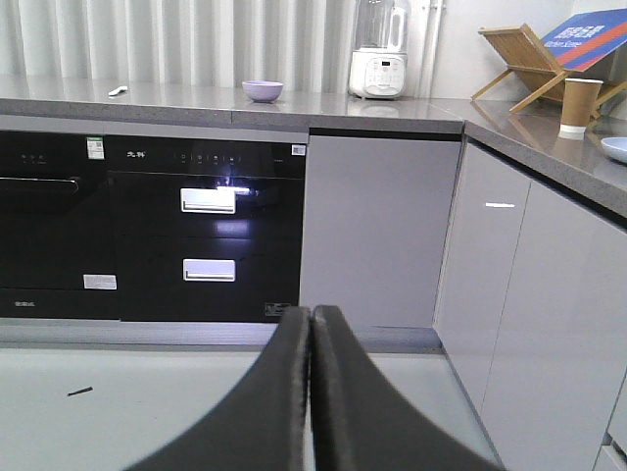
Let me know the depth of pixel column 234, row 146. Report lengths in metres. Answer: Pixel column 234, row 146 sits 1.45m from the camera.
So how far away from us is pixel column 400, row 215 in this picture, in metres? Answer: The image puts pixel column 400, row 215 at a depth of 1.56m.
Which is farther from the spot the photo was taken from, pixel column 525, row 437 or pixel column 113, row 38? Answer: Measured from the camera, the farther of pixel column 525, row 437 and pixel column 113, row 38 is pixel column 113, row 38.
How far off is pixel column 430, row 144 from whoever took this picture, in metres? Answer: Pixel column 430, row 144 sits 1.47m from the camera.
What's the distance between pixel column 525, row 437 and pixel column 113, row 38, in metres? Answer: Going straight from pixel column 525, row 437 to pixel column 113, row 38 covers 1.96m.
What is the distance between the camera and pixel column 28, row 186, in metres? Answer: The distance between the lens and pixel column 28, row 186 is 1.46m.
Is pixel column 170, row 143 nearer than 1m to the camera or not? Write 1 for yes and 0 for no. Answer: 0
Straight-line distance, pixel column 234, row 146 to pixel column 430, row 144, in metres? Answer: distance from pixel column 234, row 146 to pixel column 430, row 144 is roughly 0.59m
